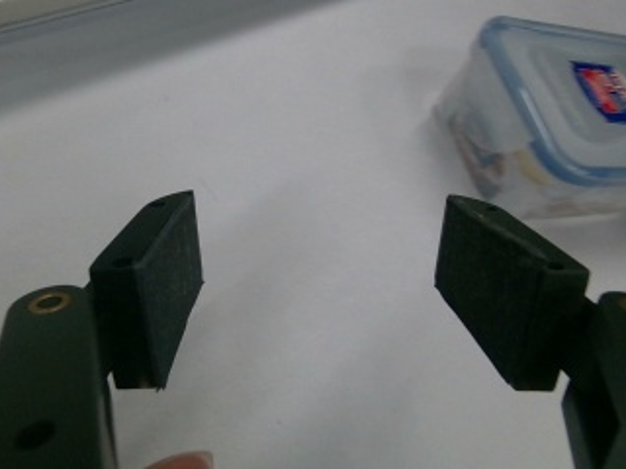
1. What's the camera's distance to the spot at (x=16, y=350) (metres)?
Roughly 0.059 metres from the viewpoint.
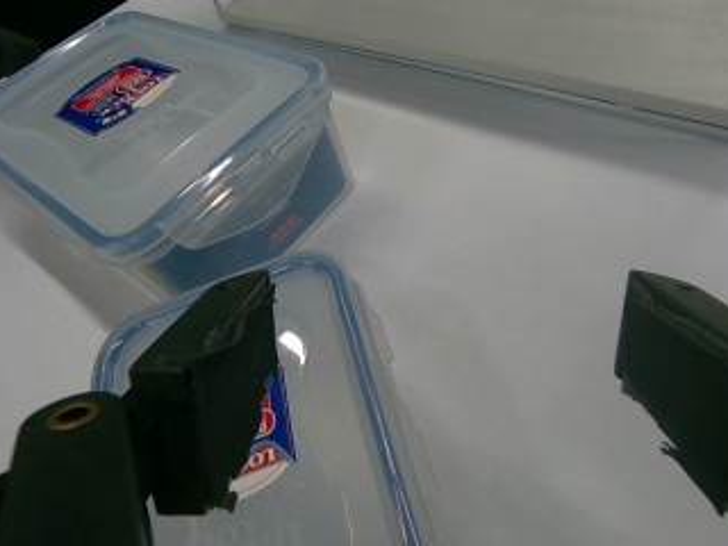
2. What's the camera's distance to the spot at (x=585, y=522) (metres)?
Roughly 0.151 metres from the viewpoint.
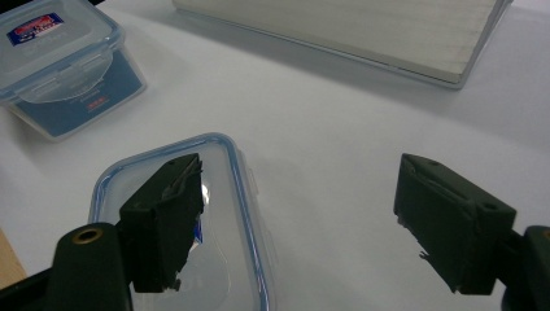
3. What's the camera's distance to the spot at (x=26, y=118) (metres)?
Roughly 0.251 metres from the viewpoint.
